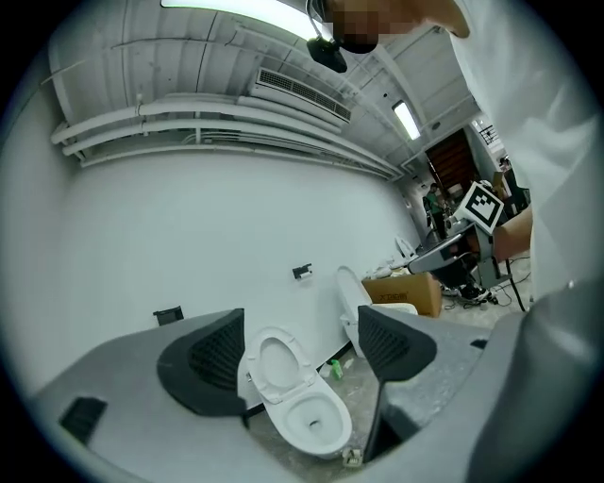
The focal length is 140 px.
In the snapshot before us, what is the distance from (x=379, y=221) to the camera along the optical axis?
2.634 meters

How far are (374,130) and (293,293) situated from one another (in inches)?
115.34

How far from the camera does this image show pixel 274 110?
1.153 metres

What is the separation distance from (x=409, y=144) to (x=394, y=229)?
1973mm

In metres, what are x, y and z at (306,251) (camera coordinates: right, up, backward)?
(0.022, -0.121, -1.504)

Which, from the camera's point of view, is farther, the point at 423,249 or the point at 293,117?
the point at 423,249

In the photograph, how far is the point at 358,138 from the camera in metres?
2.202

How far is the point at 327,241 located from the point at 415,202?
5.058 metres

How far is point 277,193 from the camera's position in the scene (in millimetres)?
1543

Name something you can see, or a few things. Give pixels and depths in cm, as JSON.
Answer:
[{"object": "toilet seat", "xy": [266, 363], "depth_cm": 68.7}]

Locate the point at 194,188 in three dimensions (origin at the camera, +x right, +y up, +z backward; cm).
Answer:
(-100.4, 47.8, -107.8)

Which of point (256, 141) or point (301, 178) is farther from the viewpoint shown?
point (301, 178)

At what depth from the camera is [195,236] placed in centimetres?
98.9

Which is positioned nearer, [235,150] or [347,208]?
[235,150]

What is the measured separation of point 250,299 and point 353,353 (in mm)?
1270

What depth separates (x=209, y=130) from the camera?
42.85 inches

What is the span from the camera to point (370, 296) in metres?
1.686

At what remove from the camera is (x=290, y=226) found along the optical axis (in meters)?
1.489
